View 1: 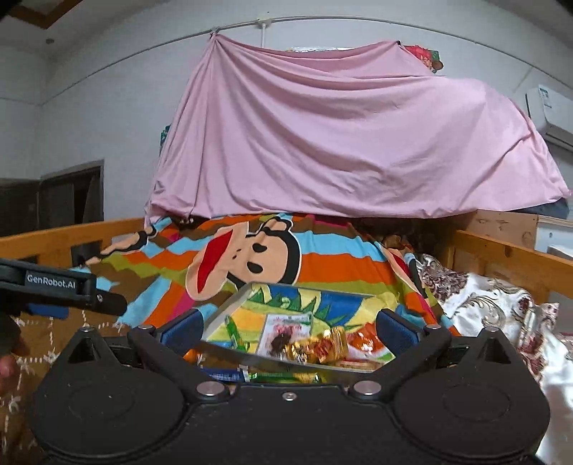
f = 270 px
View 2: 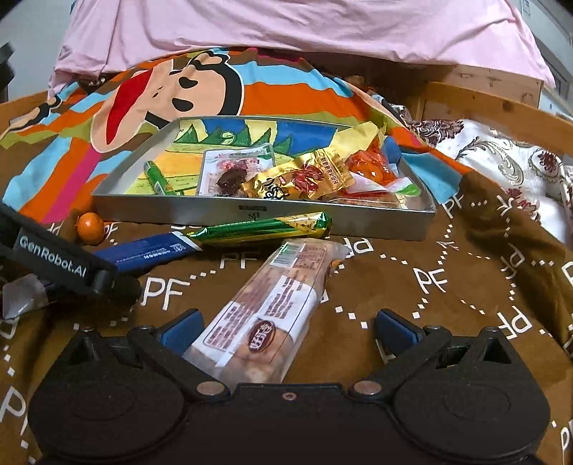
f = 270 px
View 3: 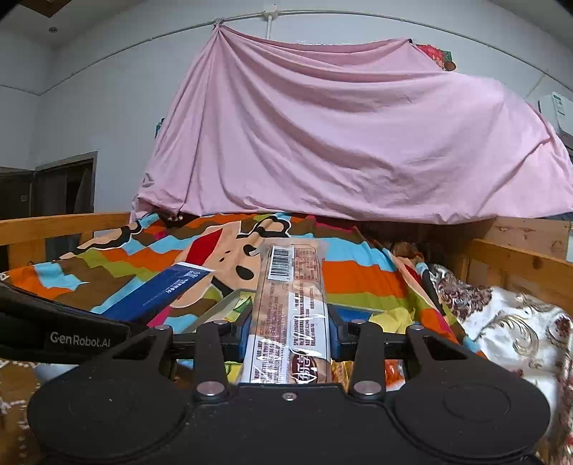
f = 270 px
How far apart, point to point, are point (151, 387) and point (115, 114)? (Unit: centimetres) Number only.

165.1

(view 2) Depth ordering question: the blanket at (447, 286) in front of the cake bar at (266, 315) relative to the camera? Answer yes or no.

no

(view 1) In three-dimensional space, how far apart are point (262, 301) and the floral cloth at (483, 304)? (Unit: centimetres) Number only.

46.5

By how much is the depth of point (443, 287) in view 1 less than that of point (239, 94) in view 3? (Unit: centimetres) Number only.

36.7

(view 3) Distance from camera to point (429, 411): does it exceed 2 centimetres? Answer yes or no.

yes

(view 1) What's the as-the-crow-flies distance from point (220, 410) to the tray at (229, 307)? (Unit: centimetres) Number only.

51.9

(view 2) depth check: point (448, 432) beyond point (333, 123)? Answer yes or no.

no

